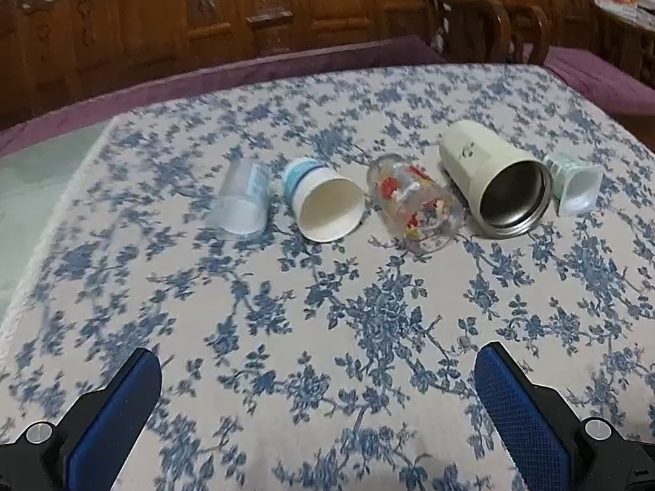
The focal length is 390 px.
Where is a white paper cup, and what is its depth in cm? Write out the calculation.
Pixel: (328, 204)
Opposite edges: (282, 182), (357, 225)
Size in the image = √((357 - 282)² + (225 - 182)²) = 86 px
True size ≈ 9.0 cm
Depth = focal length · true size / size in the image = 390 · 9.0 / 86 = 40.8 cm
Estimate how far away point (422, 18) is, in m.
1.25
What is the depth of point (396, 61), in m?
1.12
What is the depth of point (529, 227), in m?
0.38
